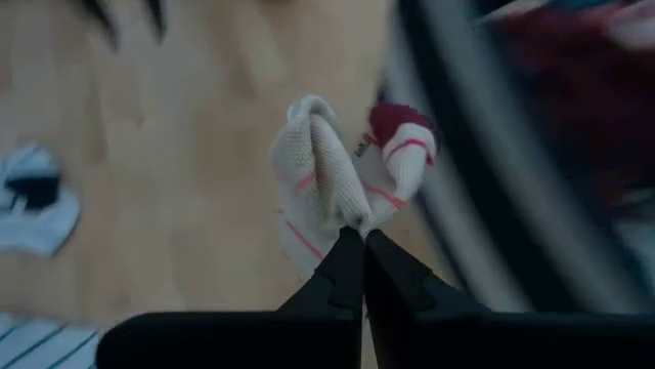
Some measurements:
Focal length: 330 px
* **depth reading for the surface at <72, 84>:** 37.4 centimeters
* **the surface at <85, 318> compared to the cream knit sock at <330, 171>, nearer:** The cream knit sock at <330, 171>
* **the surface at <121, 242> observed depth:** 31.5 centimeters
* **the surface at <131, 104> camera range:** 37.4 centimeters
